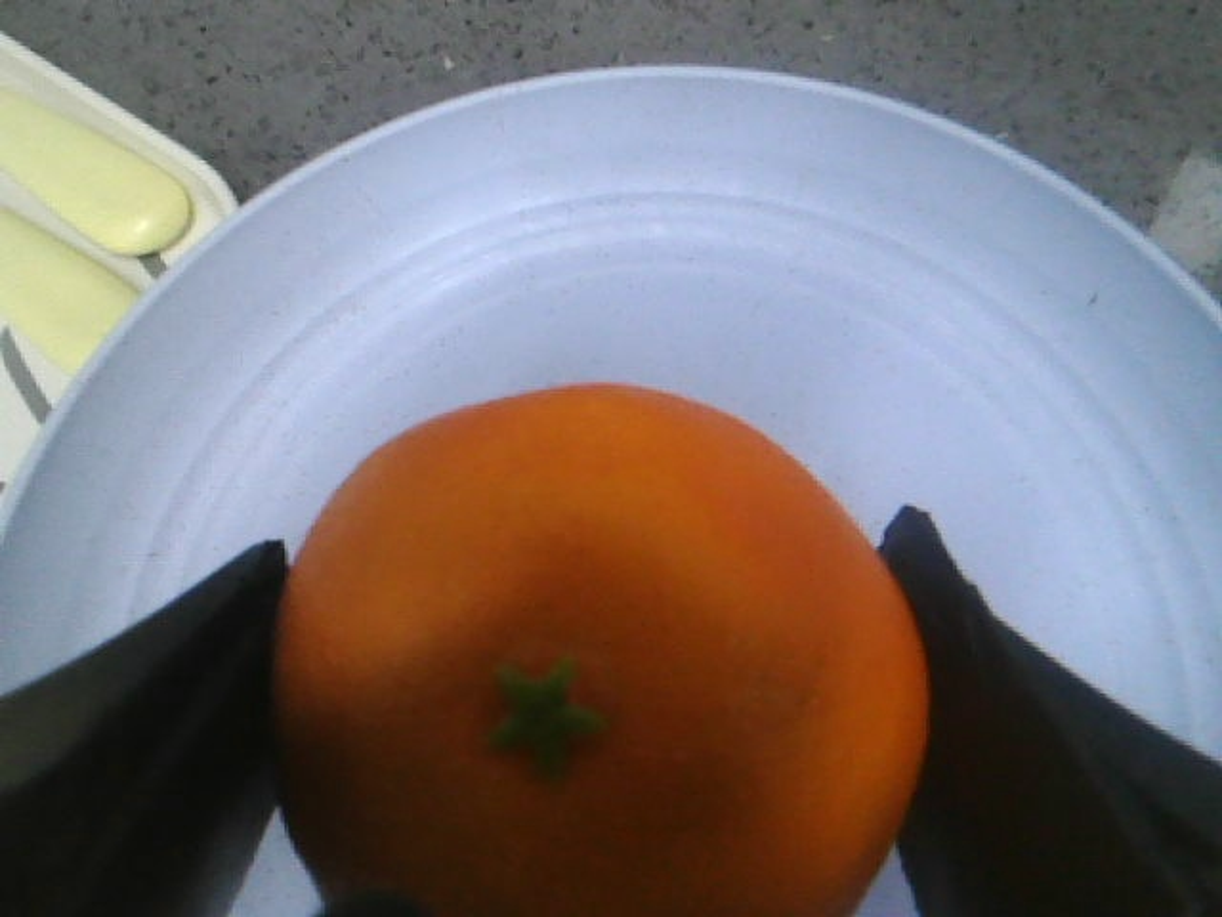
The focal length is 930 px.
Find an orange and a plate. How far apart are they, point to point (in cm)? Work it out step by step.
Orange: at (600, 663), depth ≈ 8.1 cm
Plate: at (804, 256), depth ≈ 19.1 cm
Gap in the image plane ≈ 6.7 cm
Depth gap = 19.1 − 8.1 = 11.0 cm
Straight-line distance = √(gap in the image plane² + depth gap²) = √(6.7² + 11.0²) = 12.9 cm
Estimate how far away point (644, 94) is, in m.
0.19
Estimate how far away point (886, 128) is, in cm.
18.1
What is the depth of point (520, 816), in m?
0.08
